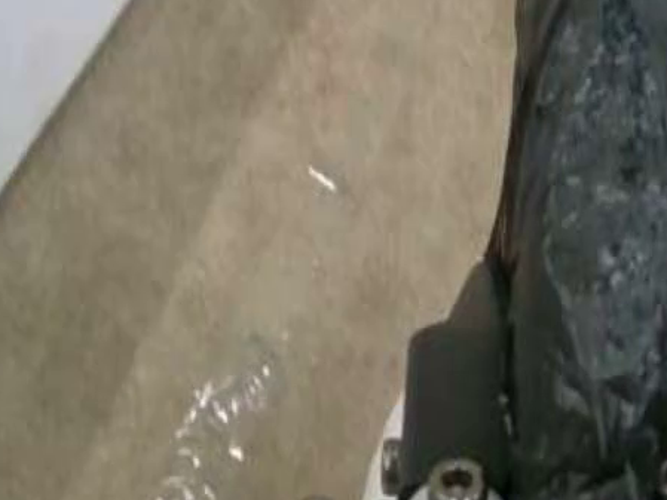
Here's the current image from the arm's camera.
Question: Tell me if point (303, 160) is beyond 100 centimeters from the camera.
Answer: no

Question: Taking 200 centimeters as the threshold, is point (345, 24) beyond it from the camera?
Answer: no

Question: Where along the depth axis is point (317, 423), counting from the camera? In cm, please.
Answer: 56.9

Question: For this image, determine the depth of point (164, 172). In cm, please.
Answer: 65.5

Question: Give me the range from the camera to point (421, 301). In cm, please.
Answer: 62.5

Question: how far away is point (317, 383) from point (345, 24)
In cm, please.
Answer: 31.0

